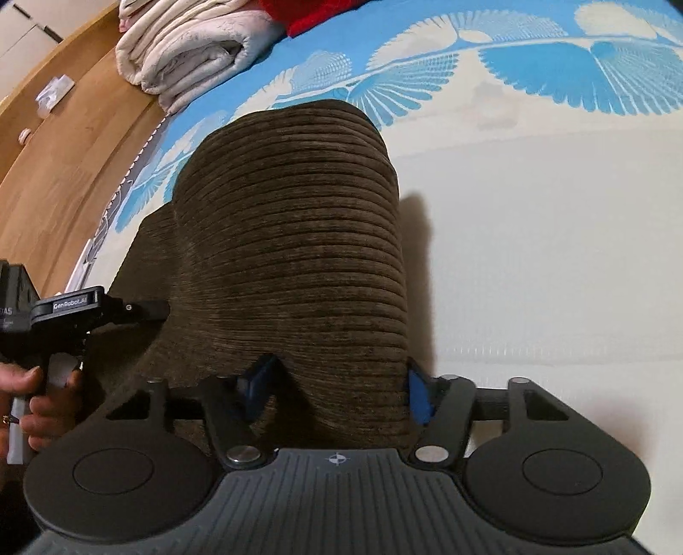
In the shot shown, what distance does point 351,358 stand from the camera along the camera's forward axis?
12.2 cm

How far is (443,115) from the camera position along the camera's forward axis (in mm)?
260

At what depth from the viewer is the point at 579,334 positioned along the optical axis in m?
0.133

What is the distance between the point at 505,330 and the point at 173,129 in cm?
112.3

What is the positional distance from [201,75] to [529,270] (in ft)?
3.341

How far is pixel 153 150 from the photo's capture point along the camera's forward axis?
89.5cm

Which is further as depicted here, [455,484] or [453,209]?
[453,209]

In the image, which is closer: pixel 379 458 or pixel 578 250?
pixel 379 458

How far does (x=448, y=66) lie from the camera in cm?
29.3

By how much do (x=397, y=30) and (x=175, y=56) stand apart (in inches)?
27.73

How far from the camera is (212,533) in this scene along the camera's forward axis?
35 mm

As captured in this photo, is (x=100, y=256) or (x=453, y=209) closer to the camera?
(x=453, y=209)

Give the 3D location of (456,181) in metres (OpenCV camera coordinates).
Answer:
(0.087, -0.079, 0.218)

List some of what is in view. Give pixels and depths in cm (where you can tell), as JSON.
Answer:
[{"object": "pale folded blanket", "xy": [184, 51], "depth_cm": 65.6}, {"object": "wooden floor", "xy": [64, 141]}, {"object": "pants", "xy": [290, 222], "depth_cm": 13.1}]

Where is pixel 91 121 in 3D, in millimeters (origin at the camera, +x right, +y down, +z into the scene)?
(-855, -572, 740)

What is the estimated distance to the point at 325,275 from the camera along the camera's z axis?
12.7cm

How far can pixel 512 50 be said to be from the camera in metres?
0.254

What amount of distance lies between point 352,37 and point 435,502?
675 millimetres
